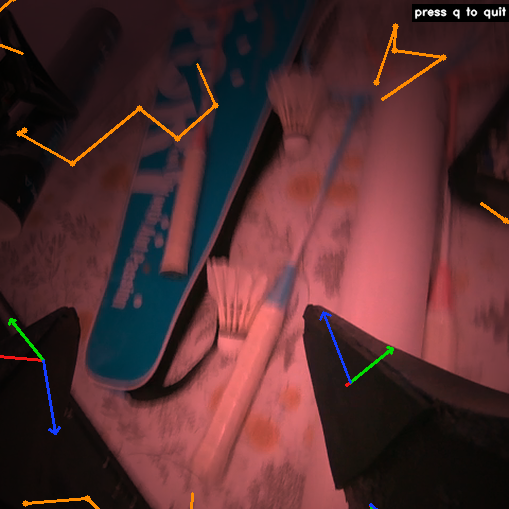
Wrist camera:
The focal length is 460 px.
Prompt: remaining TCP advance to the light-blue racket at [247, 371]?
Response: approx. 0.103 m

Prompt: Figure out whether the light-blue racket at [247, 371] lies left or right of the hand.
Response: right

